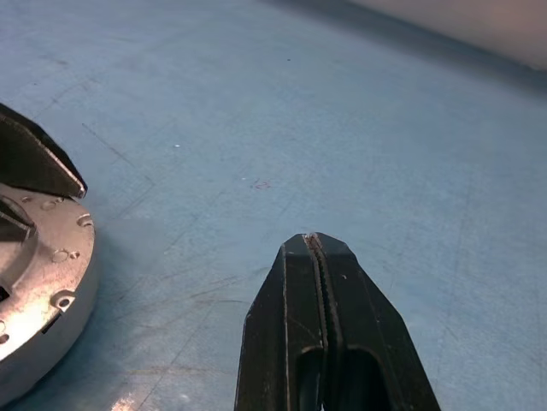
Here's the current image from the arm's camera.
Estimate depth: the spot at pixel (444, 104). [cm] 32.0 cm
Is it the spot at pixel (201, 390) or the spot at pixel (197, 118) that's farther from the camera? the spot at pixel (197, 118)
Using depth, how far is the spot at pixel (201, 185) from the spot at pixel (56, 125) (cm)? 11.8 cm
Say the depth of the spot at pixel (56, 125). [cm] 23.3 cm
